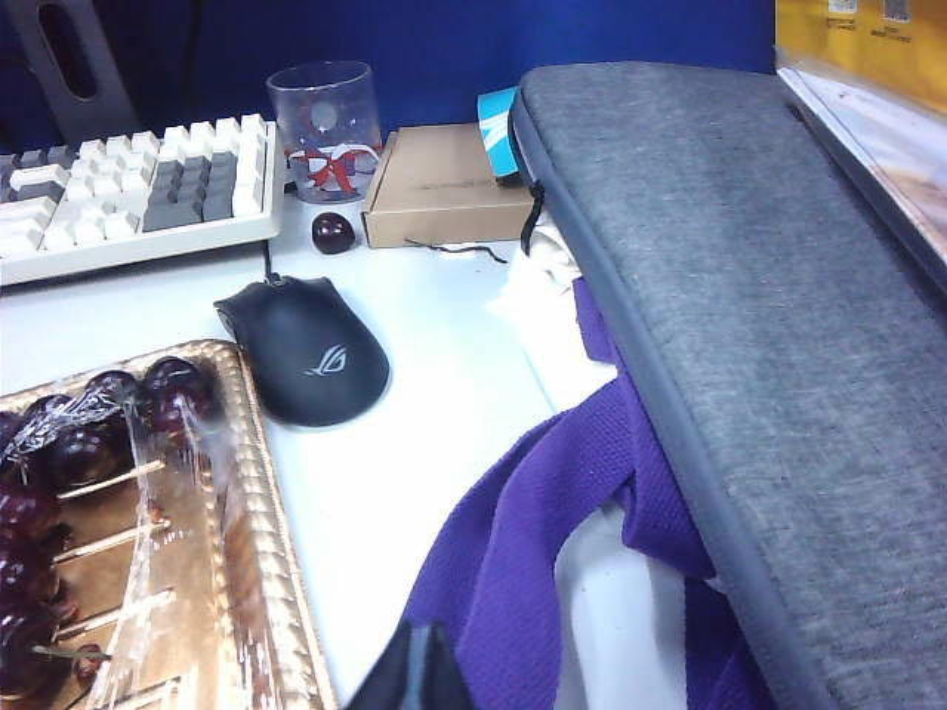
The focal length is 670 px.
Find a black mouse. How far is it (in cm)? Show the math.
Pixel: (305, 346)
Edge pixels: (252, 376), (362, 321)
Size in pixels = √((362 − 252)² + (376 − 321)²) = 123 px
Physical size ≈ 5.9 cm
Depth = focal length × physical size ÷ size in pixels = 670 × 5.9 ÷ 123 = 32.1 cm
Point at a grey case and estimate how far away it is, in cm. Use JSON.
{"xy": [710, 296], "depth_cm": 22.0}
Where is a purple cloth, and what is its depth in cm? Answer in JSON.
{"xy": [505, 579], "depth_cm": 19.8}
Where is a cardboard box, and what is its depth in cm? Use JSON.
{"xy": [444, 185], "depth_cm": 46.6}
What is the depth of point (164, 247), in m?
0.434
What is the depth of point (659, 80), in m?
0.348
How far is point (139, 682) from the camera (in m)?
0.217
